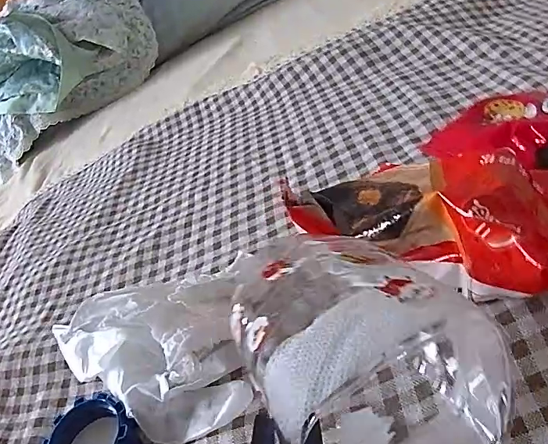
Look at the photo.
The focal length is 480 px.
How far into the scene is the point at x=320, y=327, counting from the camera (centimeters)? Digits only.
11.9
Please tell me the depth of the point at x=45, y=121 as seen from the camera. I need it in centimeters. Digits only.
89.5
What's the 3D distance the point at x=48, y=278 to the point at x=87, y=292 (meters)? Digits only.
0.064
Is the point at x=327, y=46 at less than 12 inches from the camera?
no
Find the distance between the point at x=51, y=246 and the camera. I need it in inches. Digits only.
16.7
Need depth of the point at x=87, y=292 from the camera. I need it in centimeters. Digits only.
32.7
